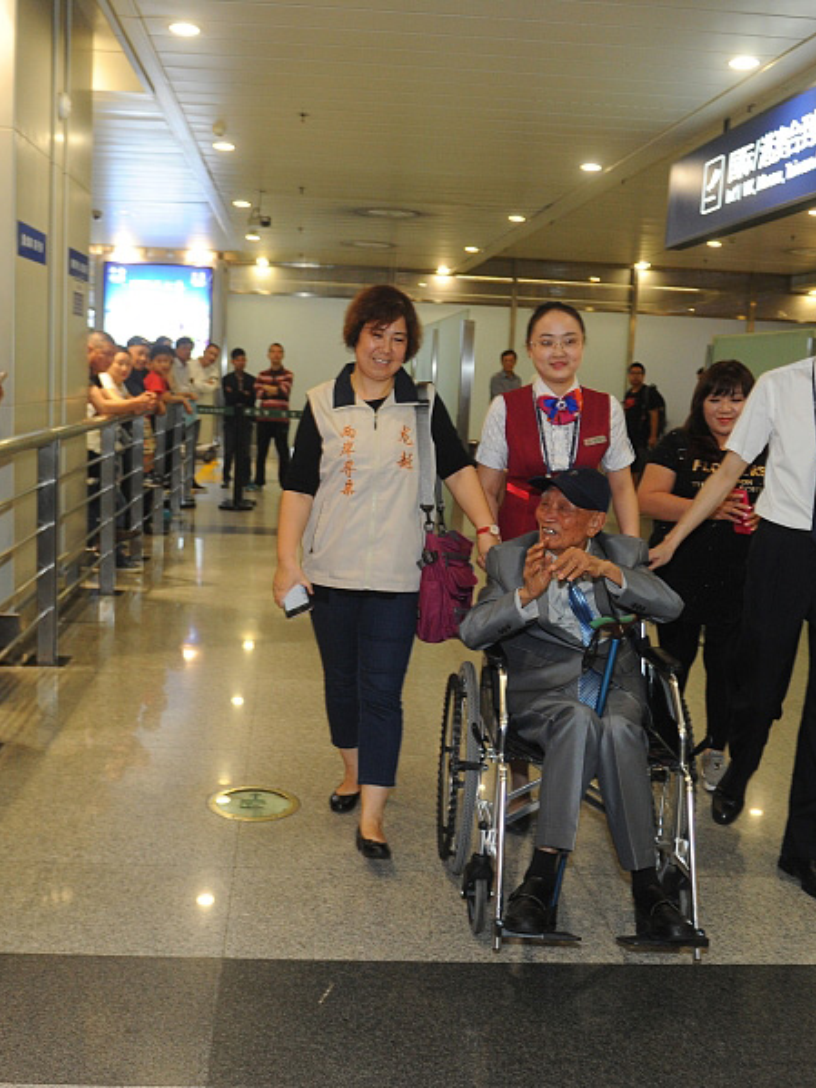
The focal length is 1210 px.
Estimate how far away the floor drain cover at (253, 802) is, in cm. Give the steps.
Edge pixels: (208, 805), (299, 805)
Real size: about 29.5 cm
Apparent size = 299 - 208 = 91 px
Distance from the camera = focal length * real size / apparent size = 1210 * 29.5 / 91 = 392.3 cm
